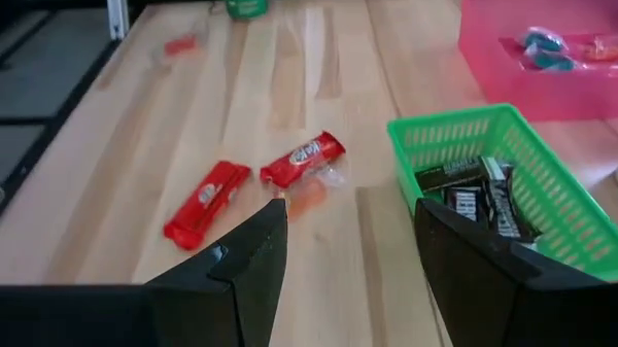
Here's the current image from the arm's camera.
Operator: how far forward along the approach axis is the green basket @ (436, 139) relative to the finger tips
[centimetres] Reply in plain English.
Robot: The approach-axis offset between the TCP and the green basket @ (436, 139) is 18.2 centimetres.
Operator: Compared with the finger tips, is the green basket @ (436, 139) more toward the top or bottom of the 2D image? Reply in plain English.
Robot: The green basket @ (436, 139) is nearer the top of the 2D image than the finger tips.
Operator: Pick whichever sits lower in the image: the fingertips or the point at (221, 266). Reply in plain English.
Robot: In the image, the point at (221, 266) appears lower than the fingertips.
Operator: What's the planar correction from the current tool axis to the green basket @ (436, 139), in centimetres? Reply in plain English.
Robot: Aligning the claw with the green basket @ (436, 139) in the gripper's own frame takes 8.3 centimetres to the right and 3.0 centimetres down.
